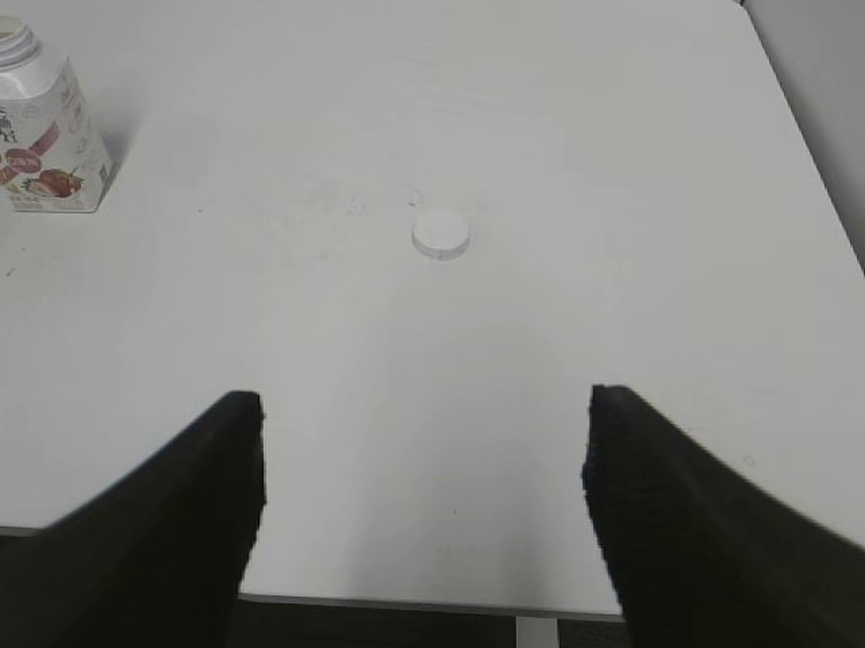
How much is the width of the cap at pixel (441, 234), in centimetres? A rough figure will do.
About 4cm

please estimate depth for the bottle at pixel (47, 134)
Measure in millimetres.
About 392mm

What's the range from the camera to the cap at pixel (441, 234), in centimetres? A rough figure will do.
About 44cm

